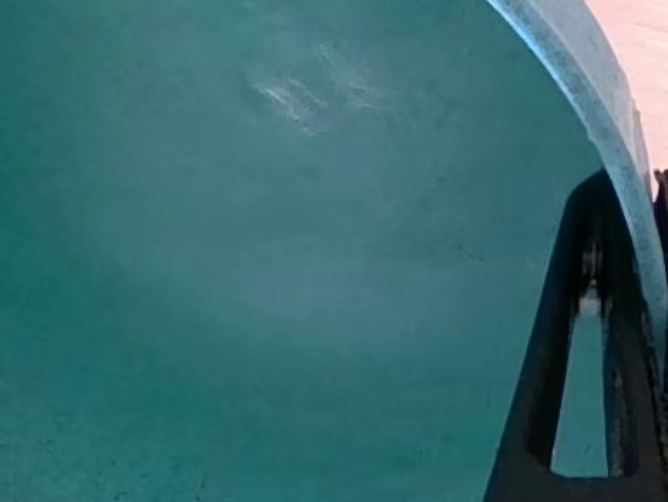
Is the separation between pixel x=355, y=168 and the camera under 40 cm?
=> Yes.
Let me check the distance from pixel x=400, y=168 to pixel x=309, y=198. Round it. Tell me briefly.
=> Around 2 cm.
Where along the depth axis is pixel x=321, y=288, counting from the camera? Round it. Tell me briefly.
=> Around 18 cm.
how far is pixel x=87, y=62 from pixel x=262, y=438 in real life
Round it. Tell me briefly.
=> Around 7 cm.
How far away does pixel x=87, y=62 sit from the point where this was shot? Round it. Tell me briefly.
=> About 16 cm from the camera.
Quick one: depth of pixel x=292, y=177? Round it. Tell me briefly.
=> Maybe 18 cm.
